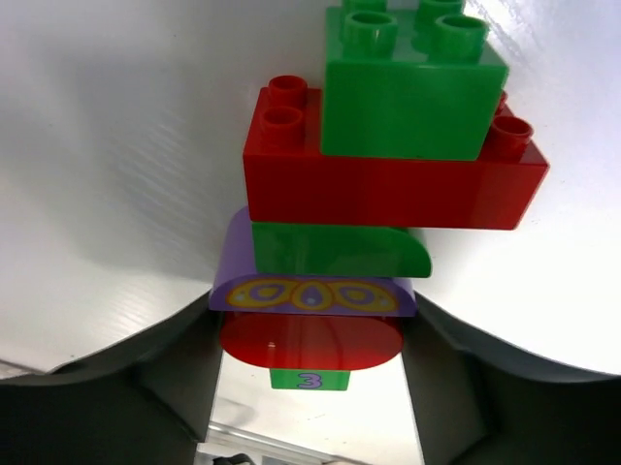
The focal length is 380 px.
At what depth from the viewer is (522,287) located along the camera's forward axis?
15.5cm

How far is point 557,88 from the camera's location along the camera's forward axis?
96 mm

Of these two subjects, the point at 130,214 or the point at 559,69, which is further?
the point at 130,214

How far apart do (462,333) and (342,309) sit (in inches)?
1.38

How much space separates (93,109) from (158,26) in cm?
3.1

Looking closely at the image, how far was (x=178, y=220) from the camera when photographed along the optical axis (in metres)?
0.130

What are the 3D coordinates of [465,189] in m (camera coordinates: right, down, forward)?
(0.031, -0.010, 0.081)

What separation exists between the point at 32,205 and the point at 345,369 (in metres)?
0.122

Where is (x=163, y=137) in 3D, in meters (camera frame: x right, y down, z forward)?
(-0.043, -0.028, 0.107)

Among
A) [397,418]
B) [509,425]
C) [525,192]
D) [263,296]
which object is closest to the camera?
[509,425]

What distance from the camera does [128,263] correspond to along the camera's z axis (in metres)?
0.146

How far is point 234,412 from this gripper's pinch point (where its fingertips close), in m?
0.156

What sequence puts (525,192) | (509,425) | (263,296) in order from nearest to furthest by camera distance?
(509,425)
(525,192)
(263,296)

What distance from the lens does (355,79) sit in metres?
0.065

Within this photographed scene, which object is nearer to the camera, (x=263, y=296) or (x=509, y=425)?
(x=509, y=425)

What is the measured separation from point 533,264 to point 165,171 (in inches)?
5.33

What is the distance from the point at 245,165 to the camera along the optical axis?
0.255 ft

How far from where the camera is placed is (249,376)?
0.217 m

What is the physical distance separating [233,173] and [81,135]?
43 mm

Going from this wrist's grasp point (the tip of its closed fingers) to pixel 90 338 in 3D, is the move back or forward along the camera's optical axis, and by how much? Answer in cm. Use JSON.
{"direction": "forward", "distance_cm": 3.9}

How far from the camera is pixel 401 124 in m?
0.071

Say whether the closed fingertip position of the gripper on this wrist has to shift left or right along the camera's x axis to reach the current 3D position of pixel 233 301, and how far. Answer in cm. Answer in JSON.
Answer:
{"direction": "left", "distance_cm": 2.2}

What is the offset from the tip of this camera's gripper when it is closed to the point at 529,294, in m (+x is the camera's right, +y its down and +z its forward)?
(0.091, 0.002, 0.010)

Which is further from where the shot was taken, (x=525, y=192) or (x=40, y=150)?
(x=40, y=150)

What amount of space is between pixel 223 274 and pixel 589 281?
14.3cm

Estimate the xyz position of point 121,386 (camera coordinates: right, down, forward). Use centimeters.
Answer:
(-3.3, 2.5, 6.3)

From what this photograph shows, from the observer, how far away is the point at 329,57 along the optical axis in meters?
0.064
